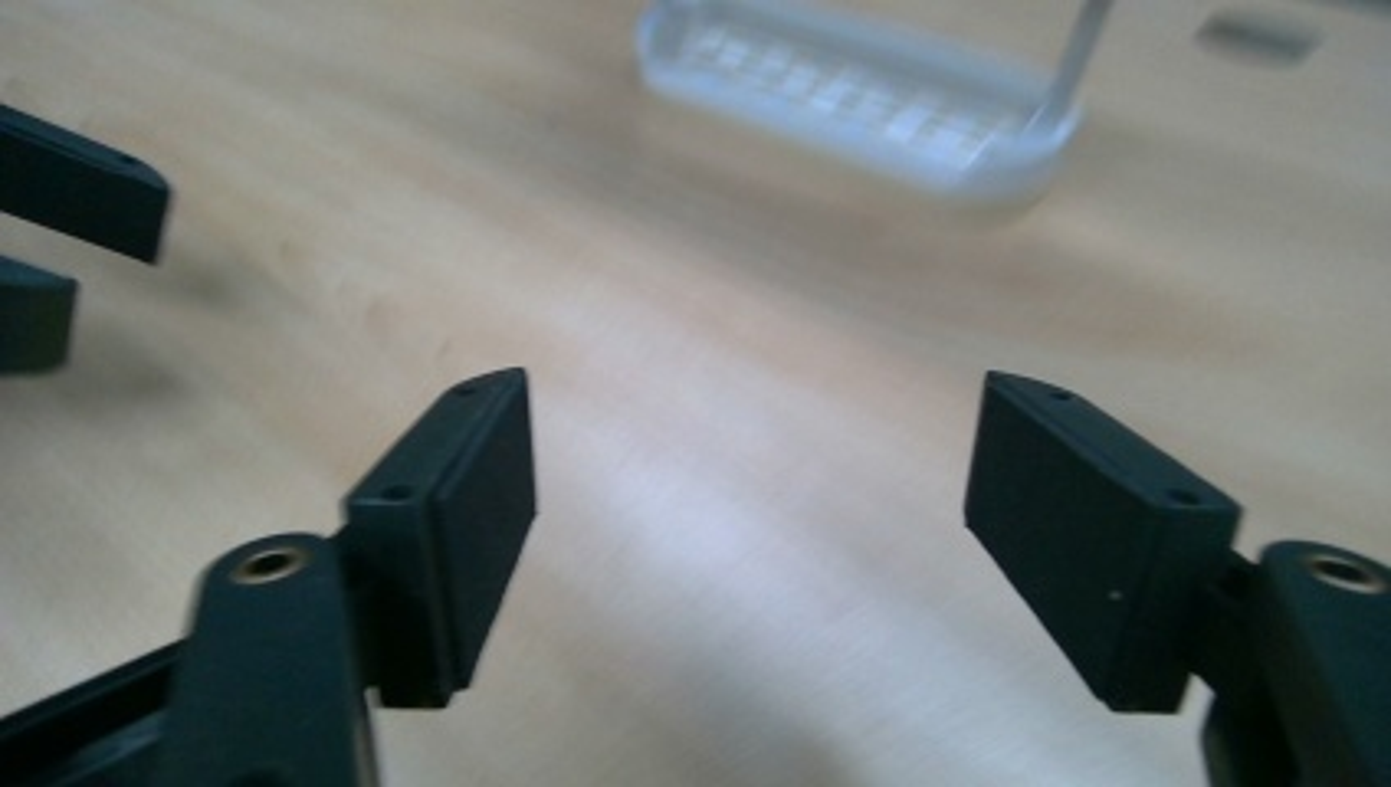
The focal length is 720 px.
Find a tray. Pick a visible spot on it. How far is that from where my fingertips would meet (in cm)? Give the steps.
Where the fingertips would meet: at (750, 434), depth ≈ 11.2 cm
Tray: at (854, 90), depth ≈ 26.8 cm
Forward = object depth - fingertip depth = 26.8 - 11.2 = 15.6 cm
Right of the fingertips ≈ 5.2 cm
Down from the fingertips ≈ -12.1 cm
Straight-line distance = √(forward² + right² + down²) = √(15.6² + 5.2² + (-12.1)²) = 20.4 cm
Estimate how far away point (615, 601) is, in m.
0.141
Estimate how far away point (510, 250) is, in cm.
21.1
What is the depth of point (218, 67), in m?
0.288
